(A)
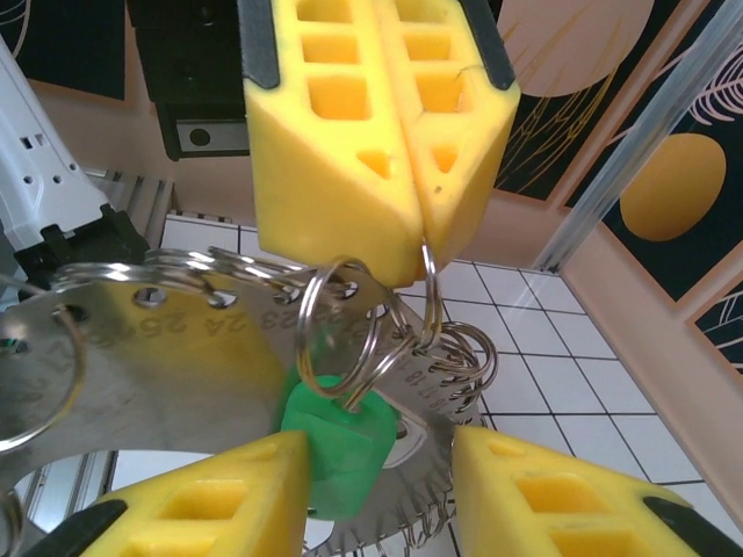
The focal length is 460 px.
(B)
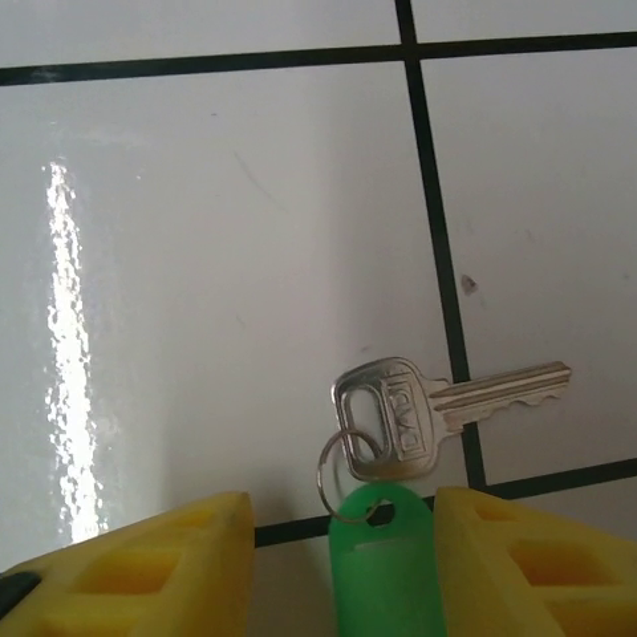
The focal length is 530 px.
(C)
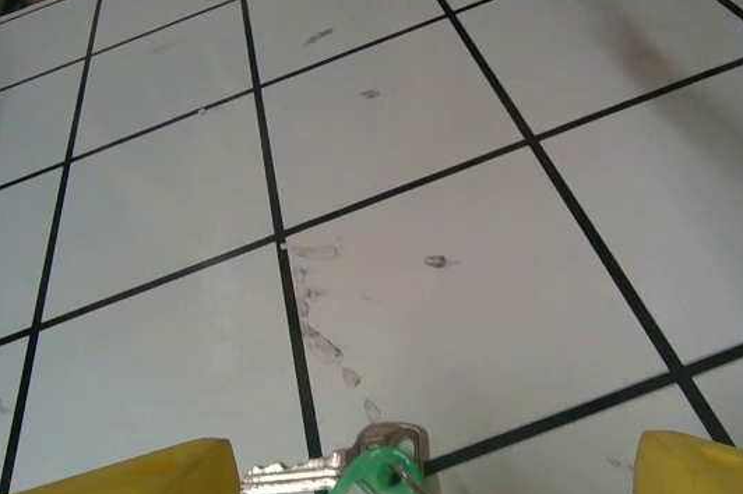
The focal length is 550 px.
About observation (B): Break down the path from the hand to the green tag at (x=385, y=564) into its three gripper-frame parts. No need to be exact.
9 mm to the right, 17 mm down, 4 mm forward
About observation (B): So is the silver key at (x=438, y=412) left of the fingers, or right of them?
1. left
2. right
2
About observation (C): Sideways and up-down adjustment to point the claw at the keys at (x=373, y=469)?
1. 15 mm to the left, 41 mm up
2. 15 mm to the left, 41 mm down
2
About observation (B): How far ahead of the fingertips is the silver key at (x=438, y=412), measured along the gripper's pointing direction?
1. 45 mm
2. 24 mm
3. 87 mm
2
